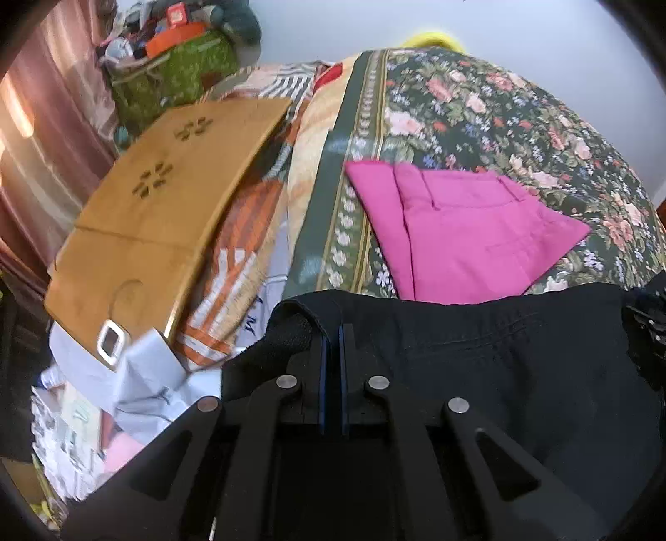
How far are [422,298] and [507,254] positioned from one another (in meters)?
0.113

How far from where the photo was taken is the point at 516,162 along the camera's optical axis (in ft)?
1.021

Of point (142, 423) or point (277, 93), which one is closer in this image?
point (142, 423)

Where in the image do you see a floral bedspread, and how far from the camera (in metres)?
(478, 108), 0.314 metres

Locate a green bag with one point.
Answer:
(175, 70)

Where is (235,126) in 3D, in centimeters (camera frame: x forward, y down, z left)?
(35.9, -23.8, 16.7)

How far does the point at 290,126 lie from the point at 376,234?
0.385m

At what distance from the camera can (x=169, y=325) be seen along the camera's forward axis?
21.2 centimetres

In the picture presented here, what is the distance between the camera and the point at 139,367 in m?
0.169

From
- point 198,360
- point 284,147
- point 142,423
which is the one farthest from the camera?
point 284,147

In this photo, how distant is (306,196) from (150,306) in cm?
20.3

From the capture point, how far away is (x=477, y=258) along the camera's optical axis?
0.701 ft

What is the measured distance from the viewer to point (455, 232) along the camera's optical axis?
222mm

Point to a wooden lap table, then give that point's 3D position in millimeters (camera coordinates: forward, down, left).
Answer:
[158,207], at (277, -81, 237)

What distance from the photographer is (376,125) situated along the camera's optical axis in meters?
0.280

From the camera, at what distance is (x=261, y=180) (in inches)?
14.72

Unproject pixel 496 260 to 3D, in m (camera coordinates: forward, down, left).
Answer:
(0.214, -0.007, -0.159)

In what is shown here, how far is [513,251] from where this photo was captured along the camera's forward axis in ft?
0.728

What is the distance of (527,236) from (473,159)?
13.6 centimetres
